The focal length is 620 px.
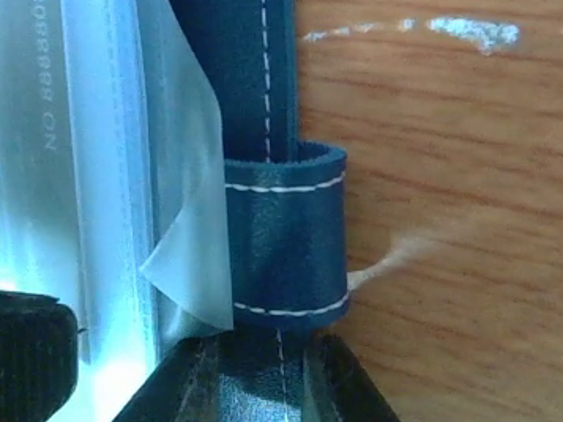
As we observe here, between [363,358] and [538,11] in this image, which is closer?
[538,11]

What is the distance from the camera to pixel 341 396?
0.072m

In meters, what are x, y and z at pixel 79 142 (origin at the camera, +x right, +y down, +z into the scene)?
(-0.028, -0.010, 0.085)

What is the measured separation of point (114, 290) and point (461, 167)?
0.052 m

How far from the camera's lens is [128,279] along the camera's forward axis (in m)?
0.089

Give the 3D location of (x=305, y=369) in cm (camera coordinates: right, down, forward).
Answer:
(0.3, 2.3, 9.3)

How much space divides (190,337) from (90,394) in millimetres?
25

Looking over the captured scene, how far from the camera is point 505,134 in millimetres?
76

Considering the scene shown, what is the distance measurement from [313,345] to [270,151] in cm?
2.8

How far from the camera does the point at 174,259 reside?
0.088 metres

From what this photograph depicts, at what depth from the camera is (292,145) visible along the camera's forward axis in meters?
0.087

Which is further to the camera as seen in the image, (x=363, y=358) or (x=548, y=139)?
(x=363, y=358)

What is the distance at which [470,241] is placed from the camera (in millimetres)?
83

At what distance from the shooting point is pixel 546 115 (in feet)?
0.242

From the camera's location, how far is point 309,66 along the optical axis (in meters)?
0.085

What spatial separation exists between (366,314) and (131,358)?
3.6cm

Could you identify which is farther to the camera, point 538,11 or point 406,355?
point 406,355

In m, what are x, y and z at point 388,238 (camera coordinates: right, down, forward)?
(0.015, 0.004, 0.088)

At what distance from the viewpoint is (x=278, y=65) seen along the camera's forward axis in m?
0.084
